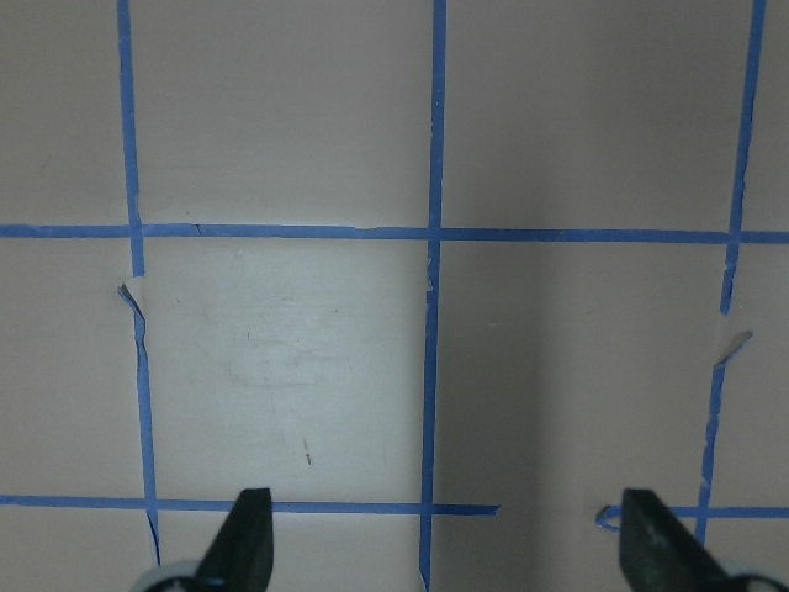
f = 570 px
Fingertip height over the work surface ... 12 inches
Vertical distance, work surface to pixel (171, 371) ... 0 inches
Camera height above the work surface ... 18 inches
